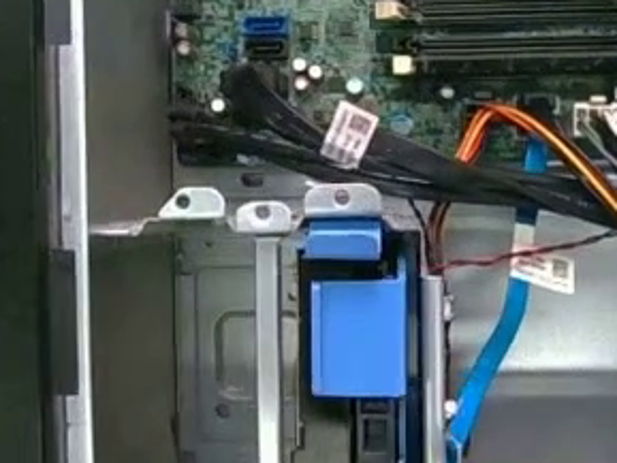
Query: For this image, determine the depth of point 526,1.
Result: The camera is 314 mm from point 526,1.
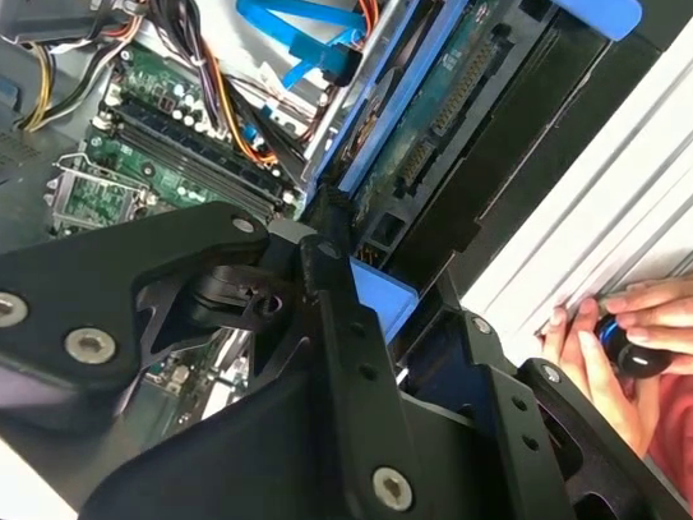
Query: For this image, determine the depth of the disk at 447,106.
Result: The camera is 115 mm from the disk at 447,106.
